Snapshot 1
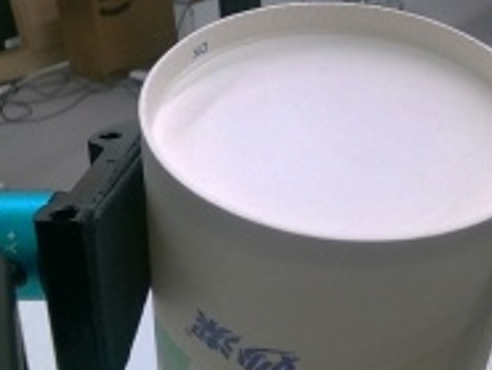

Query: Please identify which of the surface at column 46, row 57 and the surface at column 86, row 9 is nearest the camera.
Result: the surface at column 86, row 9
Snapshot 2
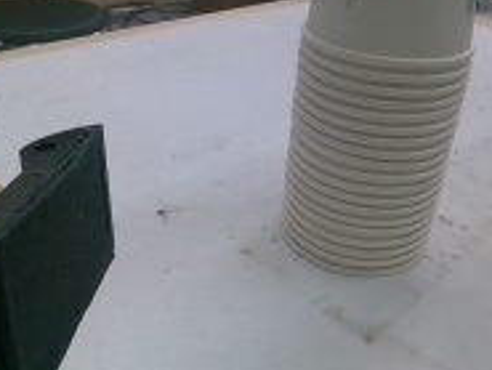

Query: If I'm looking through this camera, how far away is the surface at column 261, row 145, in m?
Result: ~0.36 metres
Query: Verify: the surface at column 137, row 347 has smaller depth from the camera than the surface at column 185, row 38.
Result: yep
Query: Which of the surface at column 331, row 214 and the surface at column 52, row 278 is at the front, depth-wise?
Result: the surface at column 52, row 278
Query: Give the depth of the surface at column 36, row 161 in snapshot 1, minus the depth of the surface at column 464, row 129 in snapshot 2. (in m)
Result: 1.65 metres
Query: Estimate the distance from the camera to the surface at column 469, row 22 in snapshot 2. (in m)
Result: ~0.21 metres
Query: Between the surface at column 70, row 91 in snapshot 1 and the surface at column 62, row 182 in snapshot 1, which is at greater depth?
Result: the surface at column 70, row 91 in snapshot 1
